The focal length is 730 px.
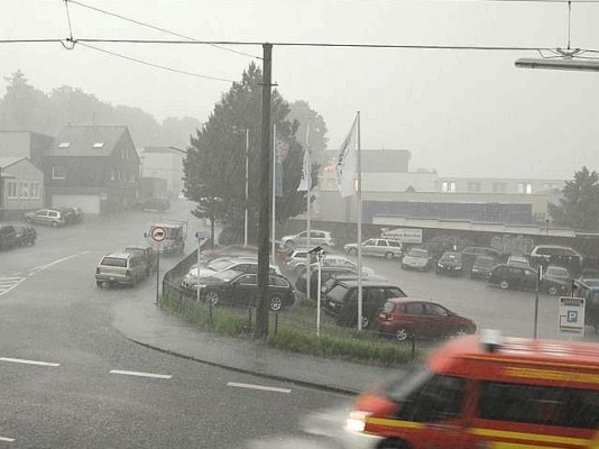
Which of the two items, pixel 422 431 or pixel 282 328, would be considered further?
pixel 282 328

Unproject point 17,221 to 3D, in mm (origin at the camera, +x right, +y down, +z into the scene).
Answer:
(-23638, -247, 59793)

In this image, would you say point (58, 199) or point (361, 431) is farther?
point (58, 199)

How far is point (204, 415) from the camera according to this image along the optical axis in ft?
41.5

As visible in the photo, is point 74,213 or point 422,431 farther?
point 74,213

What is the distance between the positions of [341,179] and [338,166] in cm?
47

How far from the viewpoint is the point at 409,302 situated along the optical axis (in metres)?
21.8

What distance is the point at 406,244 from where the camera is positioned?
53951 millimetres

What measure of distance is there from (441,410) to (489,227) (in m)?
53.1

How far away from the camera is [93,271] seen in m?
33.7

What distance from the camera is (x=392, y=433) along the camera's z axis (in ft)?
32.7

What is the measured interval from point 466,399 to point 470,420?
0.28 meters

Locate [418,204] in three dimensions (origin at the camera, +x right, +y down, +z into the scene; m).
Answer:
(11.44, -1.85, 70.79)

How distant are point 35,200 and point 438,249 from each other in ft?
121

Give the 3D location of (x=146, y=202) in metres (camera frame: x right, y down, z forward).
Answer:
(-16.57, -2.36, 78.03)

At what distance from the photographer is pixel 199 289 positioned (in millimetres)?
23561

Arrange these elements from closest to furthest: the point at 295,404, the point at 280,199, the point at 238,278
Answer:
1. the point at 295,404
2. the point at 238,278
3. the point at 280,199

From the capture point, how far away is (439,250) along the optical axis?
5087cm

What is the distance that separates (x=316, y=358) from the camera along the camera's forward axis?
1780cm

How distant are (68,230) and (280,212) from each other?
1894 cm

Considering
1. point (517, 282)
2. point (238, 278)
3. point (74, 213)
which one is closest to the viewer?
point (238, 278)

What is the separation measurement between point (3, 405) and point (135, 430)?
2788 millimetres

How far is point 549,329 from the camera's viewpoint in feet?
86.4
